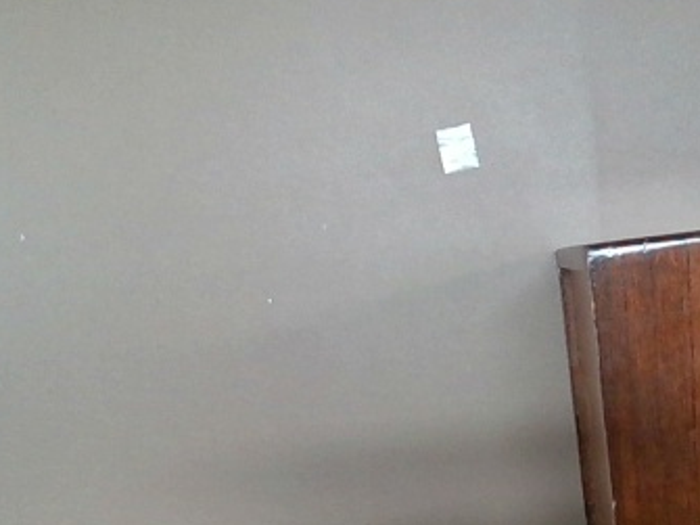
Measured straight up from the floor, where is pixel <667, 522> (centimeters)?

20.5 centimeters

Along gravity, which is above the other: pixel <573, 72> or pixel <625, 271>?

Pixel <625, 271>

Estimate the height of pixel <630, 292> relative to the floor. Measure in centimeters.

20.5 centimeters

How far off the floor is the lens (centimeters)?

54.9 centimeters

